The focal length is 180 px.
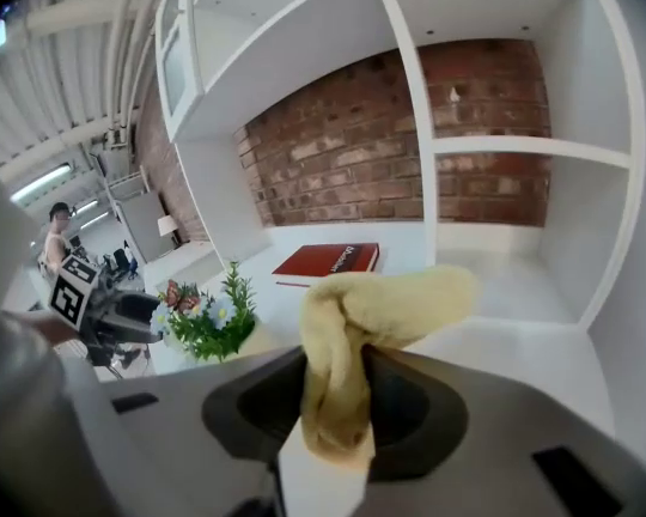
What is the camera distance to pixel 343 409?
8.3 cm

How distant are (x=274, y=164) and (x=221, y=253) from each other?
414mm

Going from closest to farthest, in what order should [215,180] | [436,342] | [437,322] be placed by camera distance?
[437,322] < [436,342] < [215,180]

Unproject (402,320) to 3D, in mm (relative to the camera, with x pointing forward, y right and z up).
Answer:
(92, 43, -34)

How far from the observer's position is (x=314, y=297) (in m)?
0.101

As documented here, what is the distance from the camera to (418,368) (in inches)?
2.57

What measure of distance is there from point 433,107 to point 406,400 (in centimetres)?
55.9

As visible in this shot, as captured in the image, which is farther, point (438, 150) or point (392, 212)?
point (392, 212)

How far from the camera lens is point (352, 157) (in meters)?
0.510

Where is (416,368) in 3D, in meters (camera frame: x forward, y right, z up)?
(0.065, 0.039, -0.047)

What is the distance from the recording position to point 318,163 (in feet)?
1.905

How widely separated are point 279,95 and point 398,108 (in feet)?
1.135

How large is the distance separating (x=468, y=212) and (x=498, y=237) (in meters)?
0.113

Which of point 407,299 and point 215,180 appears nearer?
point 407,299

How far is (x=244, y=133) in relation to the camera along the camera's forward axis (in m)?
0.685

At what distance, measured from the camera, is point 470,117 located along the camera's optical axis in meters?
0.287

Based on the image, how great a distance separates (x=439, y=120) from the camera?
1.088ft

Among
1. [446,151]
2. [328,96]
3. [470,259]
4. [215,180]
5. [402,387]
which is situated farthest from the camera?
[215,180]

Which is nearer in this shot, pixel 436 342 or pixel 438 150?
pixel 438 150

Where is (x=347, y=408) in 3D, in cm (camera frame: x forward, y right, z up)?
(8.3, 1.2, -8.3)

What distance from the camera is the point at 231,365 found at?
71 mm

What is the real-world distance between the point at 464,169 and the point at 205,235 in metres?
1.834

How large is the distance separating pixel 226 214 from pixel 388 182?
0.604 m
